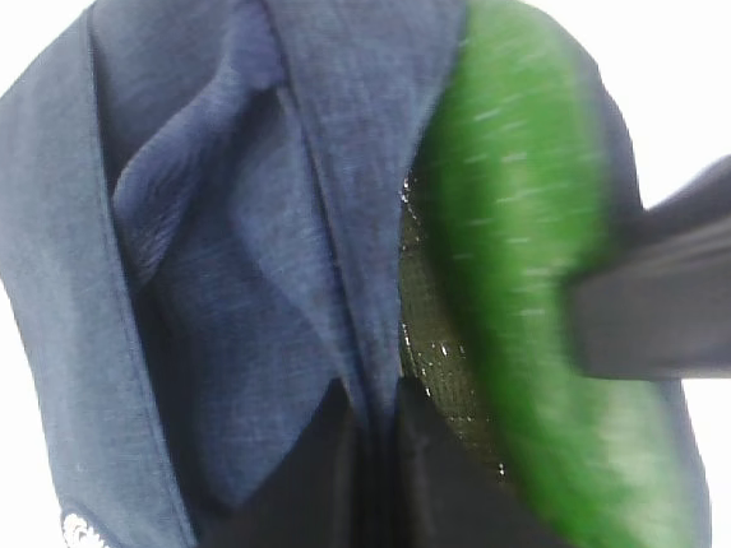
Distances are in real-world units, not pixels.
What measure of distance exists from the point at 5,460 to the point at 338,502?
26.6 centimetres

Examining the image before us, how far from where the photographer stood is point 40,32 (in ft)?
1.002

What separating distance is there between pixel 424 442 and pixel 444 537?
2.2 centimetres

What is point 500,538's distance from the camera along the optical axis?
2.74 inches

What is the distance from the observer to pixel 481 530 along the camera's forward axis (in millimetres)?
71

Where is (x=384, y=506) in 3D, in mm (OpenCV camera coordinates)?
(3, 36, 98)

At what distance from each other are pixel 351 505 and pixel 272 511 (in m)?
0.010

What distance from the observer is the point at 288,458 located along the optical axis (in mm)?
90

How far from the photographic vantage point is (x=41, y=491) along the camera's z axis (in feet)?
0.955

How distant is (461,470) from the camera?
87 mm

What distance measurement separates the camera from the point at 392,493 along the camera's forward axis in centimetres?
9.6

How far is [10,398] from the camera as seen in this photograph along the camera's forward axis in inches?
11.31

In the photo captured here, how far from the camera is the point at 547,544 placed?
0.223ft

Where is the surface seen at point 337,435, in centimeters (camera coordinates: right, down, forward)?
(-0.4, 2.4, 9.3)

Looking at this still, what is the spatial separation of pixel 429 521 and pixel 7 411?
0.899ft

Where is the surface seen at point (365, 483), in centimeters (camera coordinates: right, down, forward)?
(0.0, 3.1, 9.4)
